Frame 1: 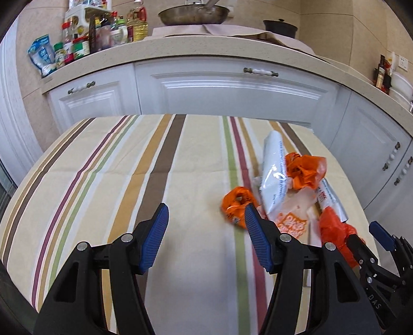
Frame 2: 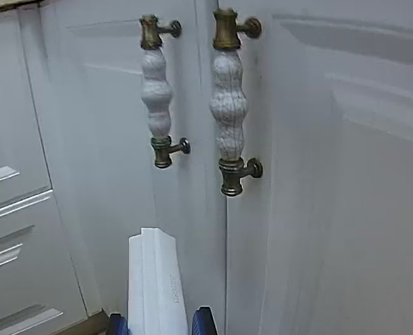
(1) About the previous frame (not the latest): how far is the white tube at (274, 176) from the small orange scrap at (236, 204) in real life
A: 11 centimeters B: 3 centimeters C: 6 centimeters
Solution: C
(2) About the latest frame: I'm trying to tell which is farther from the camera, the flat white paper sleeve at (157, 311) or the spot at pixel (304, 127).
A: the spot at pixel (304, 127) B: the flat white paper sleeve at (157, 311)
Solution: A
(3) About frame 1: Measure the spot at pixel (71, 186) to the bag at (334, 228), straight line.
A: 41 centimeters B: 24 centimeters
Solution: A
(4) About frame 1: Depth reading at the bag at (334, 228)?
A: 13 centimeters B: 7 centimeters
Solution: A
